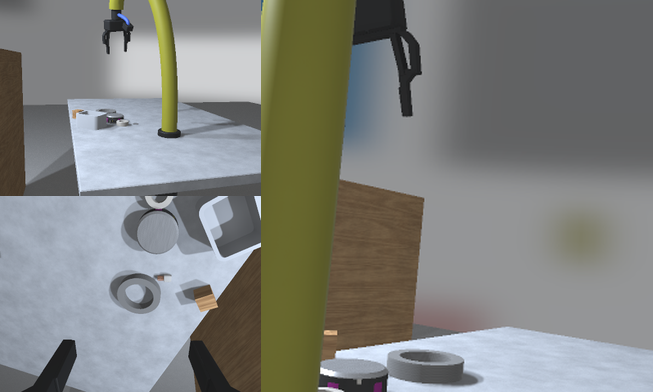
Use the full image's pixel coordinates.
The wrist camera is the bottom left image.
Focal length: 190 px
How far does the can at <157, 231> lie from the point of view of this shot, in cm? I'd estimate 37.0 centimetres.
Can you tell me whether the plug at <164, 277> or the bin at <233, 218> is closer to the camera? The bin.
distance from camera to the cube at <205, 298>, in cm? I'd estimate 43.0 centimetres.
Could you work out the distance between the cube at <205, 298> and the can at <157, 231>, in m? About 0.186 metres.
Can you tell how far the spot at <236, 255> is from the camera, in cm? 34.6 centimetres.
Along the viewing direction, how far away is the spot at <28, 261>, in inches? 20.0 inches, roughly.
